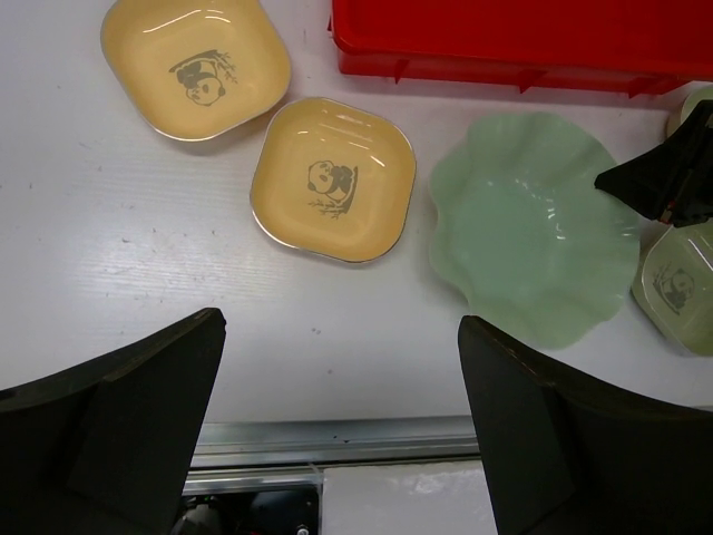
1. Find the yellow plate at pixel <202, 66> in the image. Is the dish at pixel <538, 247> to the right or left of it?
right
2. Is the dish at pixel <538, 247> narrow enough relative to a 50 centimetres gripper opening? True or false?
true
3. Up or down in the image: which way must the dish at pixel <538, 247> move to reach the yellow plate at pixel <202, 66>?
up
